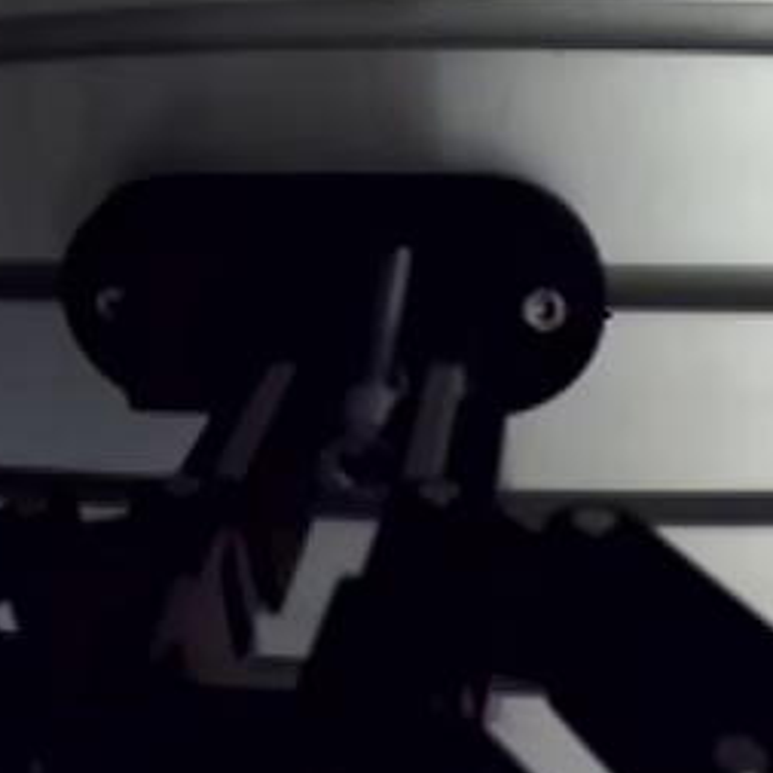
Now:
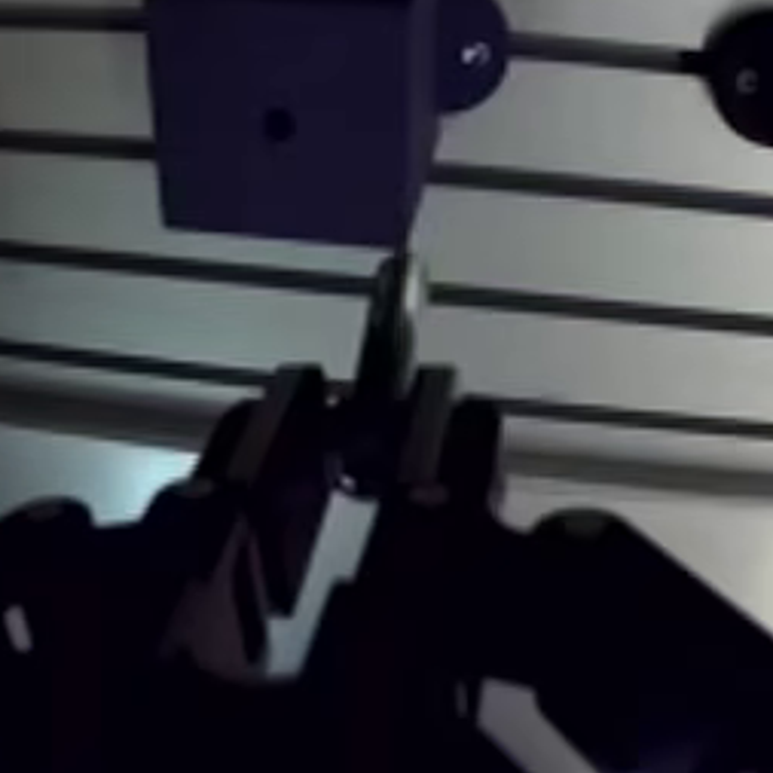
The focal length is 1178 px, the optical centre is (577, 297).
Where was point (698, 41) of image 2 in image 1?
[59, 245]
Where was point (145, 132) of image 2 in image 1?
out of view
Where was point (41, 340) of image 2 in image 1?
out of view
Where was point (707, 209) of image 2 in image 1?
hidden
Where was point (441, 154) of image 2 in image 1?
out of view
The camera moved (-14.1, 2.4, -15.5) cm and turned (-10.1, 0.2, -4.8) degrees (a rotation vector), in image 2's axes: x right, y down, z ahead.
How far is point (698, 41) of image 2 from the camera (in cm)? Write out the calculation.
Same point in image 1: (59, 245)
Lens distortion: too large to triangulate
Estimated depth ≈ 36.7 cm
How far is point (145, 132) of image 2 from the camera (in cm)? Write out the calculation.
Same point in image 1: out of view, so can't triangulate
Estimated depth ≈ 39.4 cm
